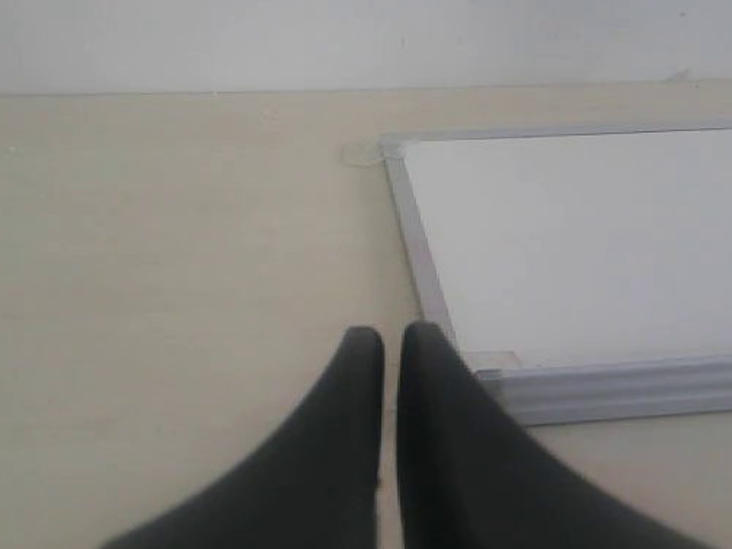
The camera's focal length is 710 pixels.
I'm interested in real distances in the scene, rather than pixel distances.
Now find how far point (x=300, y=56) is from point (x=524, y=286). 363 millimetres
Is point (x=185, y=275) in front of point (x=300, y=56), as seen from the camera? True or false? true
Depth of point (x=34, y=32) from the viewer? 631 millimetres
